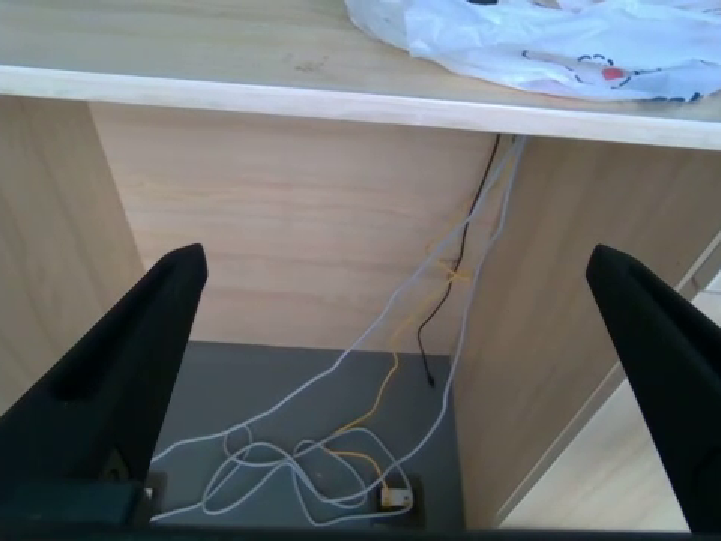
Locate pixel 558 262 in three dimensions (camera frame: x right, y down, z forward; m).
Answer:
(0.252, -0.009, 0.631)

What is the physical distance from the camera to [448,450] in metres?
1.062

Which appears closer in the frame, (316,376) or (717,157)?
(717,157)

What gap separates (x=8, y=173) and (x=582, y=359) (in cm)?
71.5

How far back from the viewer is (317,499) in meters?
0.983

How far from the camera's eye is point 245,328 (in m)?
1.145

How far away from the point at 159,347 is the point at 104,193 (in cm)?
82.5

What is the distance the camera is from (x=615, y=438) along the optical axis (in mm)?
591

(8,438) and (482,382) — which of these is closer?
(8,438)

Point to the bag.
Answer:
(576, 45)

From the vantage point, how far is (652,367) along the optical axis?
0.103 meters

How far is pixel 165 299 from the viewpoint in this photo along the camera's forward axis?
104 mm

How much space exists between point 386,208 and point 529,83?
55.6cm

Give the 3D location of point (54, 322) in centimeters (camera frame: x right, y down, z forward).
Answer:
(-44.7, 7.7, 71.8)

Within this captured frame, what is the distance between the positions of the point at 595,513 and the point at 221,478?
69.5cm

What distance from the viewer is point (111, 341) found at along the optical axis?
0.092 meters

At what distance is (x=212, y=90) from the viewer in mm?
308

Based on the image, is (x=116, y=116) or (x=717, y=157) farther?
(x=116, y=116)
